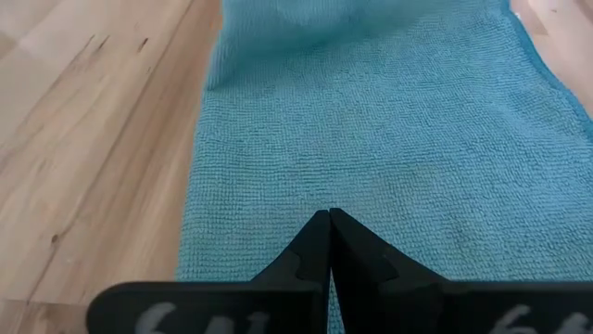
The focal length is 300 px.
The in-plane displacement between the gripper axis and the blue towel near (392, 112) amounts to 3.7 centimeters to the right and 3.0 centimeters up.
The forward offset of the blue towel near (392, 112) from the gripper's fingertips along the gripper's pointing direction is 5.7 centimeters.
